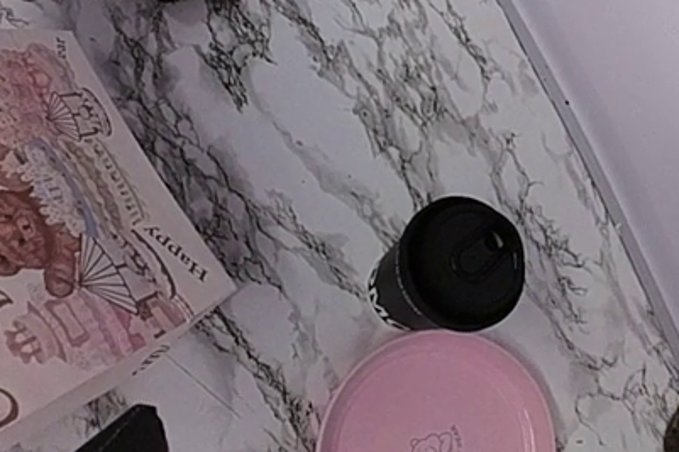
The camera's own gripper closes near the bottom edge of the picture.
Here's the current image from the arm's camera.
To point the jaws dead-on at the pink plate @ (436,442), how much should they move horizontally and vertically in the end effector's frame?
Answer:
Right: 1.8 cm, then down: 29.8 cm
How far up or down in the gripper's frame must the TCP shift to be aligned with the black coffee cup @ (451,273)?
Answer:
Down: 13.4 cm
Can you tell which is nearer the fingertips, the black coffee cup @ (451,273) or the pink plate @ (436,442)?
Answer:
The black coffee cup
